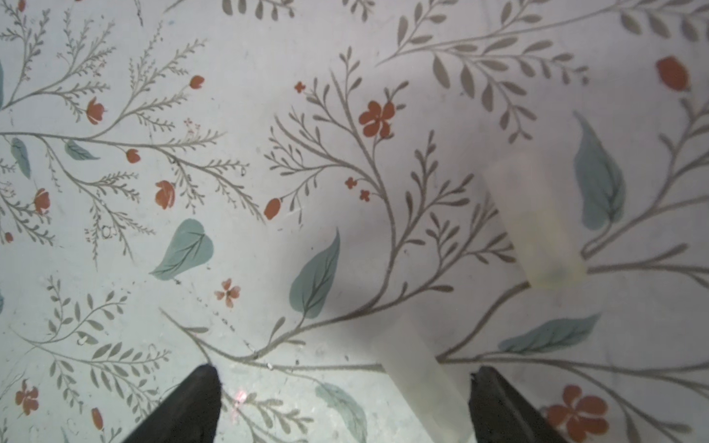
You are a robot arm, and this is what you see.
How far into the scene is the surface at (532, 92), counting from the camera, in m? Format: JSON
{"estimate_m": 0.102}
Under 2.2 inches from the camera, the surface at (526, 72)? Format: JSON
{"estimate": false}
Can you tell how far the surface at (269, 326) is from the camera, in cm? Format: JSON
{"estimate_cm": 13.0}
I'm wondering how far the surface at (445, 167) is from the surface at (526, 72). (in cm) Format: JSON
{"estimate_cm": 3.7}
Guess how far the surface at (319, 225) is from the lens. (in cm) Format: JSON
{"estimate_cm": 12.2}
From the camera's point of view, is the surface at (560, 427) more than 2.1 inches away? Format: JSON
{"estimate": true}
